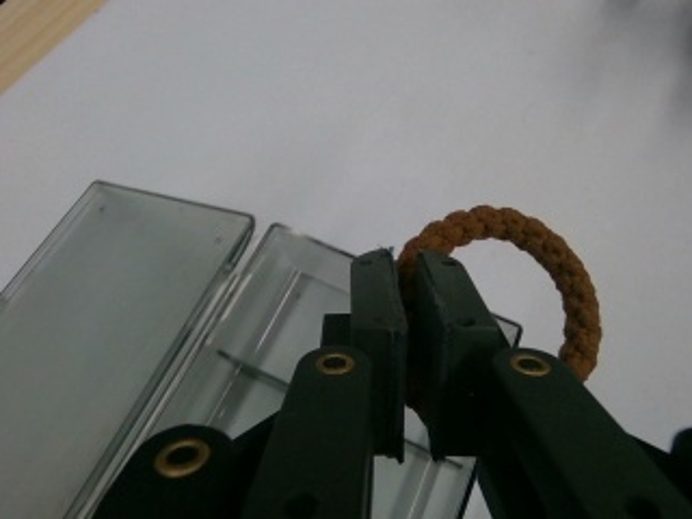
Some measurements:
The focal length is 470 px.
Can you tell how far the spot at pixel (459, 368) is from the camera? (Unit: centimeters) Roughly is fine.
8
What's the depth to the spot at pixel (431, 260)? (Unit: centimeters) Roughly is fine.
10
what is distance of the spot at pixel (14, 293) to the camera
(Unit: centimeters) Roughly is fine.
25
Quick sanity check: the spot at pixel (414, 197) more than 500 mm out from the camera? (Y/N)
N
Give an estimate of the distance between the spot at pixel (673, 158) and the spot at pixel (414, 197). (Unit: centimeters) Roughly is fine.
17
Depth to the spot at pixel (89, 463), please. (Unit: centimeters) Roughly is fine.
19
